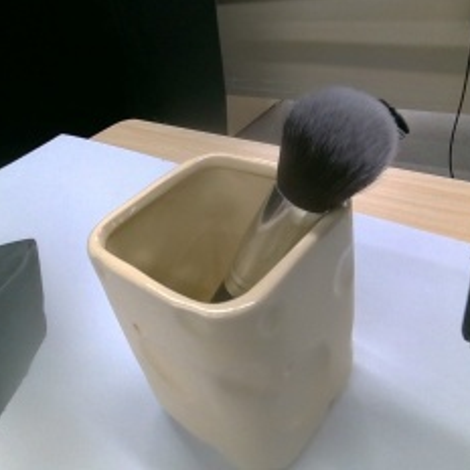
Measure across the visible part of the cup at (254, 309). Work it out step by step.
True span ≈ 12.9 cm
Edges: (185, 163), (313, 432)
Span in pixels = √((313 - 185)² + (432 - 163)²) = 298 px
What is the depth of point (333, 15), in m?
1.313
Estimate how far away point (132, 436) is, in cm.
21.6
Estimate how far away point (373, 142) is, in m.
0.129
